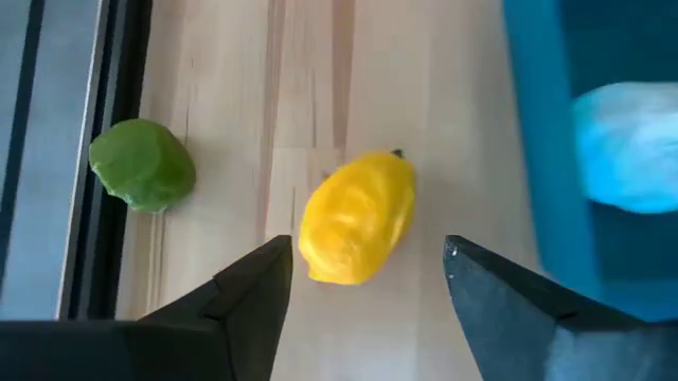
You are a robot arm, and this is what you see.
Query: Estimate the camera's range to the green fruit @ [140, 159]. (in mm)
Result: About 176 millimeters.
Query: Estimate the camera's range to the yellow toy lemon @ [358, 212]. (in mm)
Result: About 145 millimeters.
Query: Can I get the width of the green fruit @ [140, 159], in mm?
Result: About 44 millimeters.
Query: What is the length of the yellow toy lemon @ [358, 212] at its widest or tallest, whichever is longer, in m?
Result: About 0.070 meters.
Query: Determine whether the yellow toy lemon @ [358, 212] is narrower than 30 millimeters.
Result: No.
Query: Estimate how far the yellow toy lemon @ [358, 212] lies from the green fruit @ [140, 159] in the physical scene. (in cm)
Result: About 11.8 centimeters.
